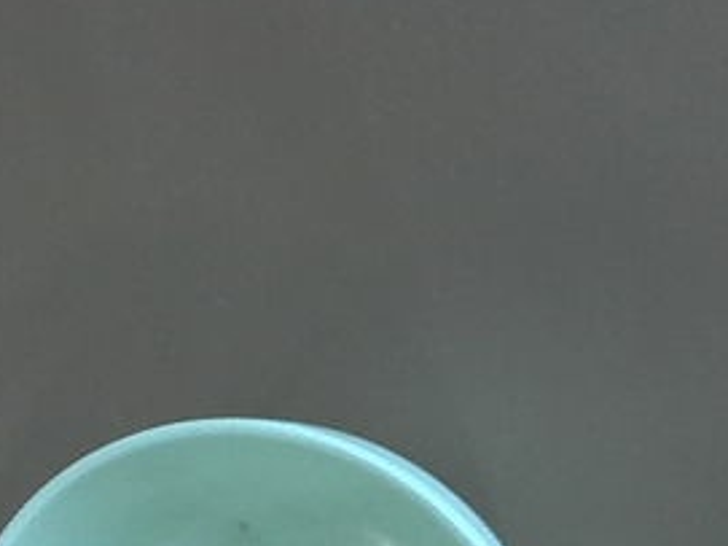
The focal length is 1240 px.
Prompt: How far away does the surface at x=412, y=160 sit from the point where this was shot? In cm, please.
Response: It's about 28 centimetres away.

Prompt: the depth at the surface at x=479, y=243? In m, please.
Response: 0.28 metres, roughly.

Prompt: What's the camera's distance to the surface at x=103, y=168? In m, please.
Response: 0.31 metres from the camera.

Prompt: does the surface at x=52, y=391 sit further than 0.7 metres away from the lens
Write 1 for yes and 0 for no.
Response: 0

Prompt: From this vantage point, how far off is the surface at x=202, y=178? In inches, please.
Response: It's roughly 12 inches from the lens.

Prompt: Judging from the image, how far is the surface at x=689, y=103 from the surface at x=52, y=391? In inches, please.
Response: Around 7 inches, point to point.

